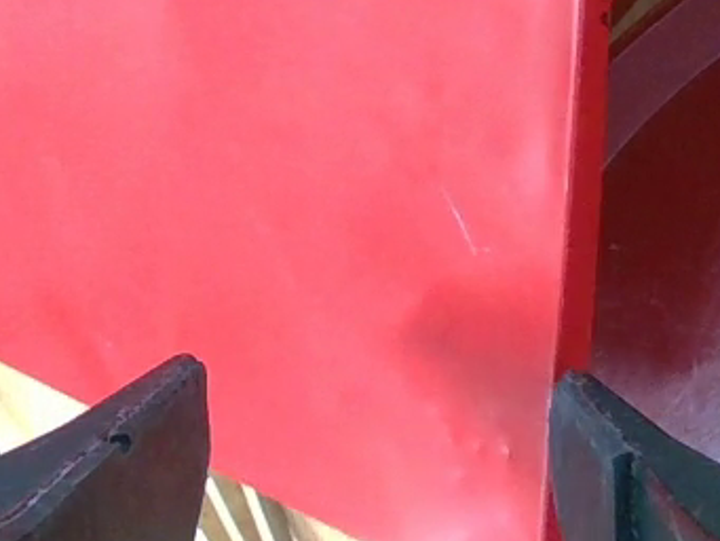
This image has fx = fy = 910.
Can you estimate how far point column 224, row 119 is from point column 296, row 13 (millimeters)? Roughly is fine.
29 millimeters
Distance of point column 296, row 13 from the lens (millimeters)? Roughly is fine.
161 millimeters
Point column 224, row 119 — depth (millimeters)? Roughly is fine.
180 millimeters
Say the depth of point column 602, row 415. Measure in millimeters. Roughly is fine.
114 millimeters
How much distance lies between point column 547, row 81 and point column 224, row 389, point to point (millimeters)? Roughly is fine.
106 millimeters
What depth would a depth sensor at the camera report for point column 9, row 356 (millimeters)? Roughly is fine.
269 millimeters
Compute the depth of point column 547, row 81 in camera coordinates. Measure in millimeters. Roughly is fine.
134 millimeters
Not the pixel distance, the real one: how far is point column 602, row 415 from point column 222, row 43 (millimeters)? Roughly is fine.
104 millimeters
